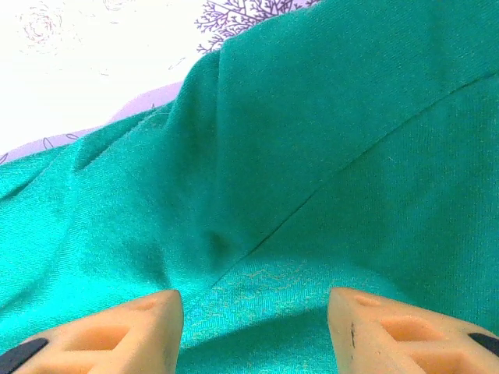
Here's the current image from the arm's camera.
Going by the hand-eye camera, the hand must shift toward the green cloth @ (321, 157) up.
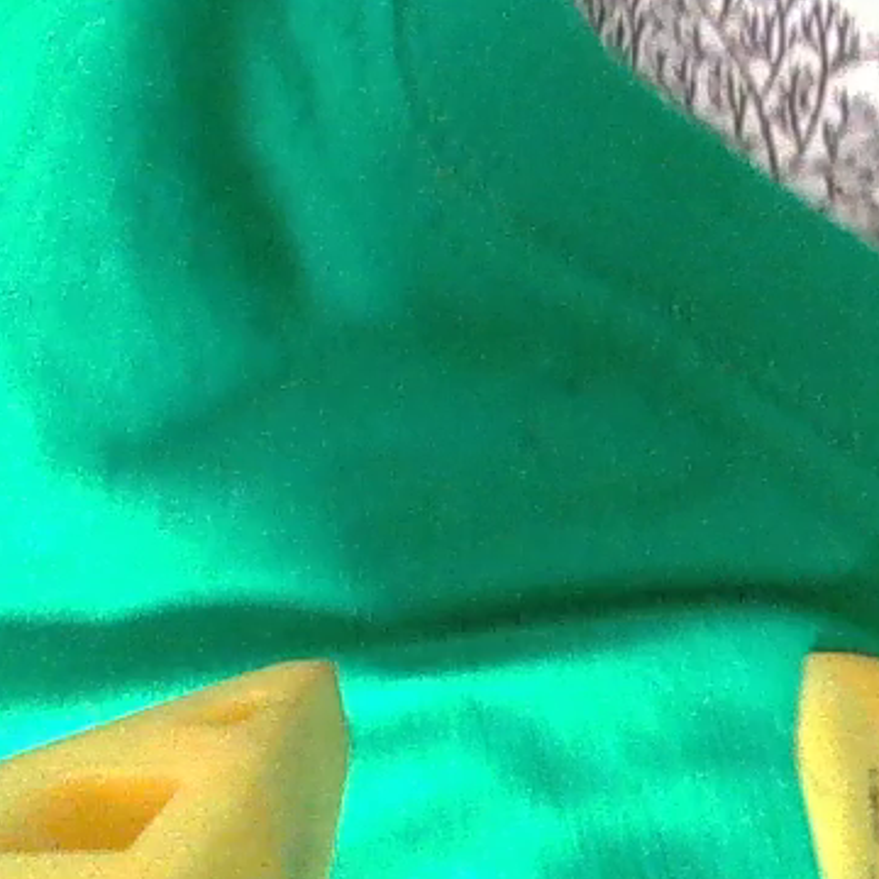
Going by the hand-eye camera, the hand must shift toward the green cloth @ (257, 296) up.
